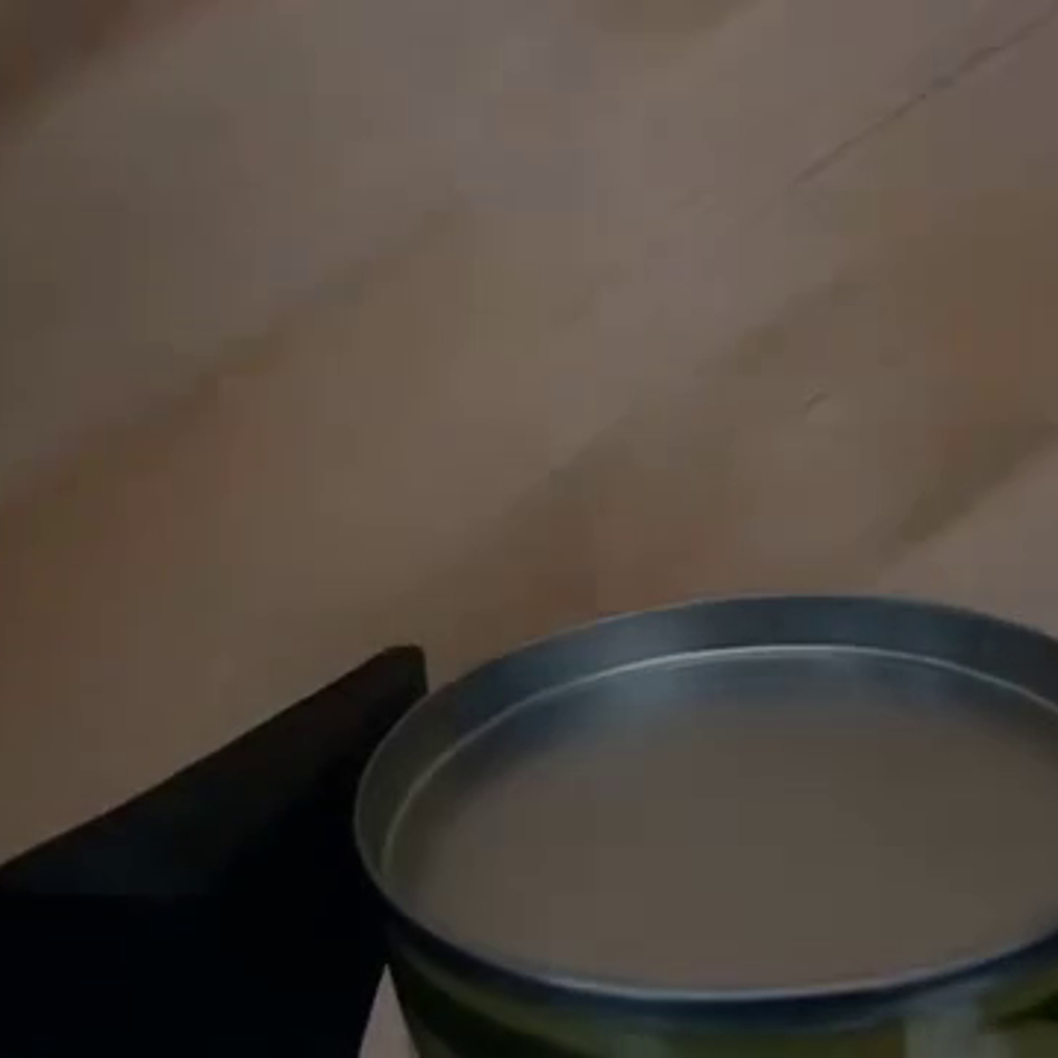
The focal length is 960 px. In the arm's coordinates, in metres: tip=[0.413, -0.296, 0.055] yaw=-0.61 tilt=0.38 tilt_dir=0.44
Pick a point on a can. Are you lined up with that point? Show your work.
Can: pixel (765, 824)
Spot straight below the gripper: (738, 704)
Gap right in the image ~ -0.006 m, ignoring height (the point only appears right of the landing spot because of the viewpoint)
Gap up in the image ~ -0.004 m
Image right, in the arm's axes = (cos(yaw), sin(yaw)) = (cos(-0.61), sin(-0.61)) = (0.820, -0.573)
Image up, in the arm's axes = (-sin(yaw), cos(yaw)) = (0.573, 0.820)
Move = gap right * image right + gap up * image up = -0.006 * (0.820, -0.573) + (-0.004) * (0.573, 0.820) = (-0.007, 0.000) m
Target = tip + move = (0.413, -0.296) + (-0.007, 0.000) = (0.406, -0.296) m
Distance to move = sqrt((-0.007)**2 + 0.000**2) = 0.007 m
Lined up (within 0.02 m)? 0.007 < 0.02, so yes
